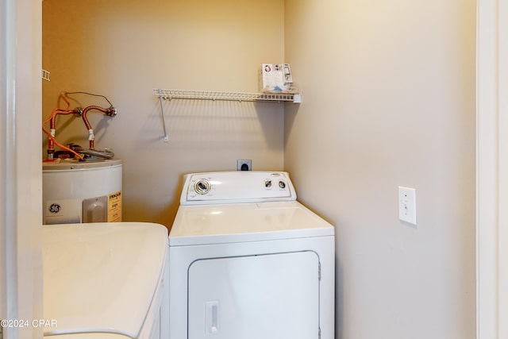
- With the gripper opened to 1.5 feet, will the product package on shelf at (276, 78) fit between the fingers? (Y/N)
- Y
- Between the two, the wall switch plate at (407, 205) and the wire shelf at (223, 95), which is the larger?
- the wire shelf
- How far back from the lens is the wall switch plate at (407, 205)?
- around 3.0 feet
